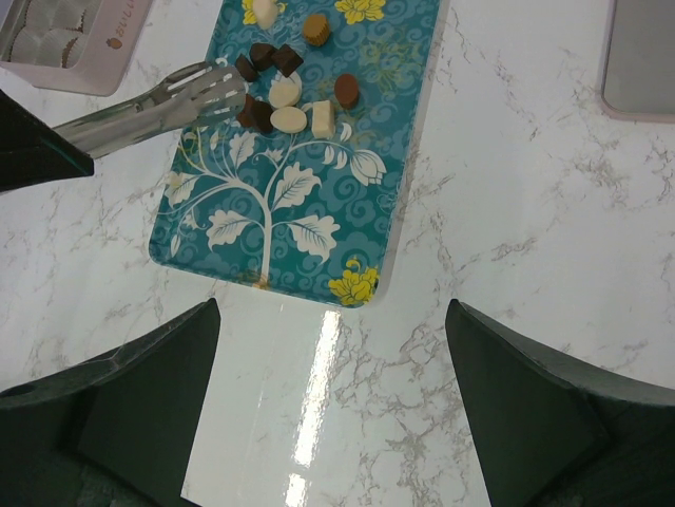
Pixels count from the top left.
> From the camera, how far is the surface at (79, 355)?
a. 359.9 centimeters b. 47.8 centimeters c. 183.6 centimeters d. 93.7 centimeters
b
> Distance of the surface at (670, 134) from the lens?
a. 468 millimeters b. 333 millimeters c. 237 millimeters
b
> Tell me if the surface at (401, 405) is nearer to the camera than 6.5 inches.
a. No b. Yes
a
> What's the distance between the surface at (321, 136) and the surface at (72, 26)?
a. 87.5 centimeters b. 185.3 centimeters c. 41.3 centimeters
c
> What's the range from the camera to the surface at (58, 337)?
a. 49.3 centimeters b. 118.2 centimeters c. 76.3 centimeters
a
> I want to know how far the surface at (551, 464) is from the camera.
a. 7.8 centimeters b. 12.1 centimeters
a
